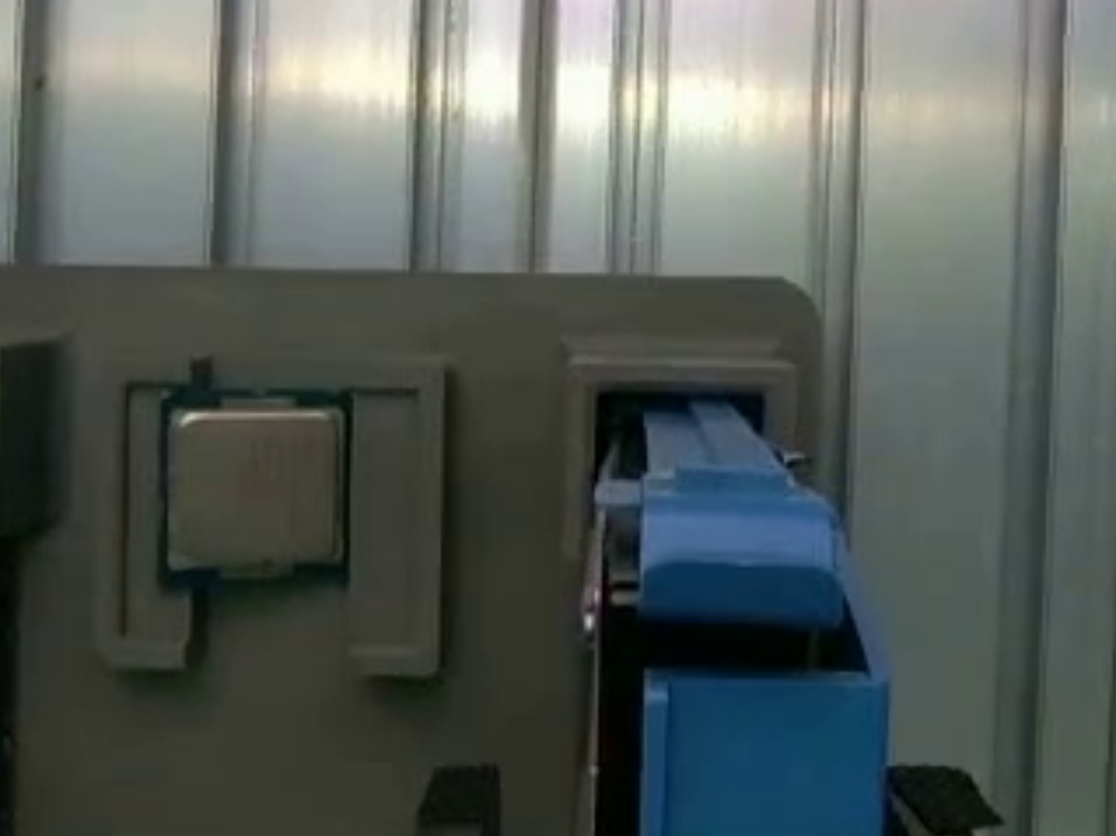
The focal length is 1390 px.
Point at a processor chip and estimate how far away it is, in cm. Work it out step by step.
Location: (257, 487)
Edges: (166, 489), (344, 489)
Span in the image = 344 - 166 = 178 px
True span ≈ 3.3 cm
Depth = focal length · true span / span in the image = 1390 · 3.3 / 178 = 25.8 cm
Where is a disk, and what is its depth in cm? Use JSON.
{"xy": [739, 718], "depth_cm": 11.7}
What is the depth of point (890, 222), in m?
0.28
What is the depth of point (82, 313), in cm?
26.9
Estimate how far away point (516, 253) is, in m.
0.28
